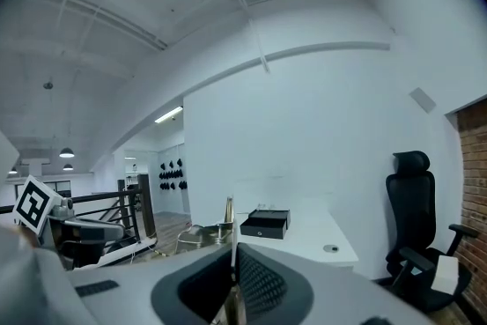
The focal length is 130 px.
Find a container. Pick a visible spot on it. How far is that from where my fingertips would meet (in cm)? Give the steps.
Where the fingertips would meet: at (228, 241), depth ≈ 10.7 cm
Container: at (265, 222), depth ≈ 76.4 cm
Ahead = object depth - fingertip depth = 76.4 - 10.7 = 65.7 cm
Right of the fingertips ≈ 18.0 cm
Down from the fingertips ≈ 21.0 cm
Distance = √(ahead² + right² + down²) = √(65.7² + 18.0² + 21.0²) = 71.3 cm
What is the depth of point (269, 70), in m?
1.017
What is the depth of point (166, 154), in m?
4.765
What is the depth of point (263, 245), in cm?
58.6
